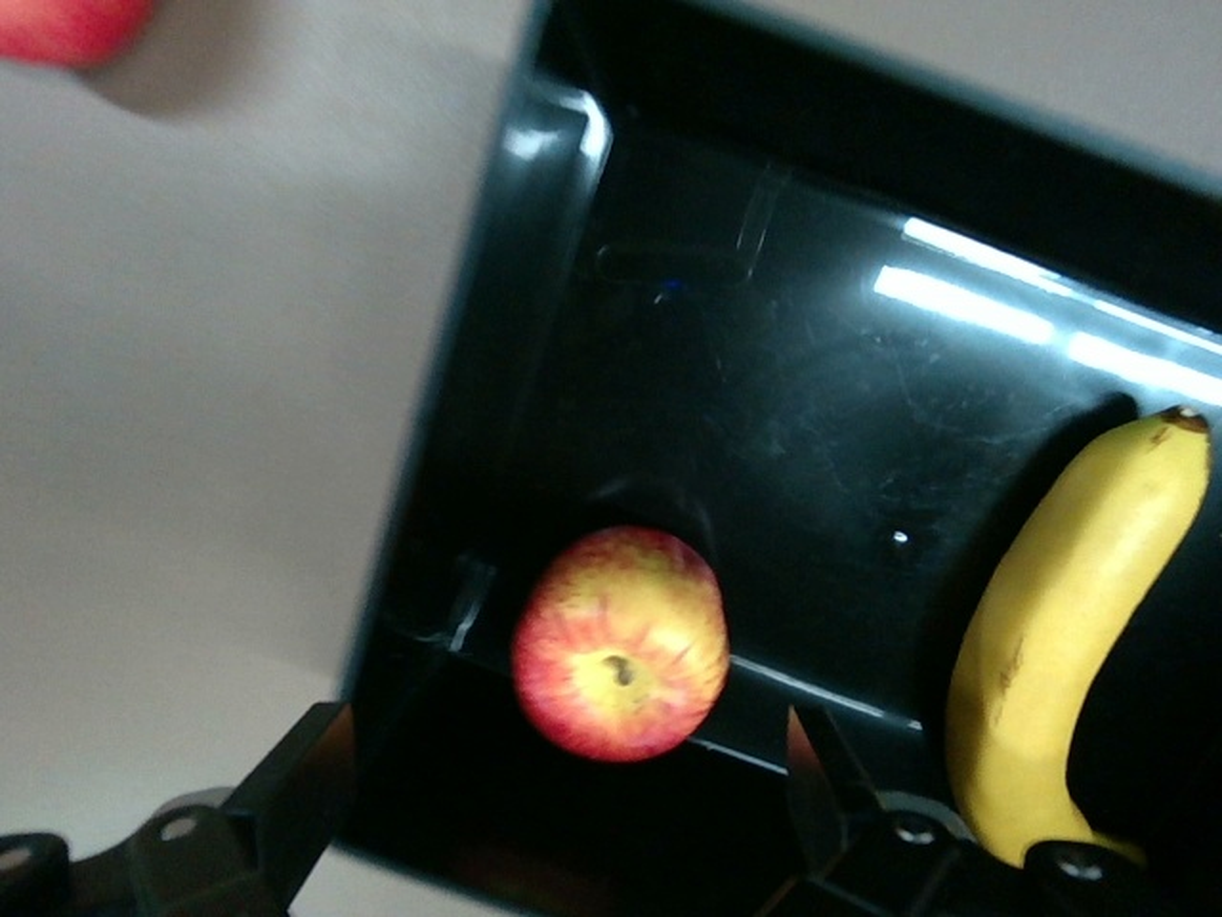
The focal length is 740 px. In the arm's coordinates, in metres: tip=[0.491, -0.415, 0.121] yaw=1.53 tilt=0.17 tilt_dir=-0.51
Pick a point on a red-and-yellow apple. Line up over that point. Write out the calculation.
Red-and-yellow apple: pixel (621, 644)
Spot straight below the gripper: (599, 623)
Gap right in the image ~ 0.007 m
Gap up in the image ~ -0.006 m
Image right, in the arm's axes = (cos(yaw), sin(yaw)) = (cos(1.53), sin(1.53)) = (0.041, 0.999)
Image up, in the arm's axes = (-sin(yaw), cos(yaw)) = (-0.999, 0.041)
Move = gap right * image right + gap up * image up = 0.007 * (0.041, 0.999) + (-0.006) * (-0.999, 0.041) = (0.006, 0.007) m
Goal = tip + move = (0.491, -0.415) + (0.006, 0.007) = (0.497, -0.408) m
Length of the move = sqrt(0.006**2 + 0.007**2) = 0.009 m
Lined up already (within 0.02 m)? 0.009 < 0.02, so yes
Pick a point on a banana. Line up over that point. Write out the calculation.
Banana: pixel (1058, 648)
Spot straight below the gripper: (599, 623)
Gap right in the image ~ 0.148 m
Gap up in the image ~ -0.017 m
Image right, in the arm's axes = (cos(yaw), sin(yaw)) = (cos(1.53), sin(1.53)) = (0.041, 0.999)
Image up, in the arm's axes = (-sin(yaw), cos(yaw)) = (-0.999, 0.041)
Move = gap right * image right + gap up * image up = 0.148 * (0.041, 0.999) + (-0.017) * (-0.999, 0.041) = (0.023, 0.147) m
Goal = tip + move = (0.491, -0.415) + (0.023, 0.147) = (0.514, -0.268) m
Length of the move = sqrt(0.023**2 + 0.147**2) = 0.149 m
Lined up already (within 0.02 m)? 0.149 >= 0.02, so no
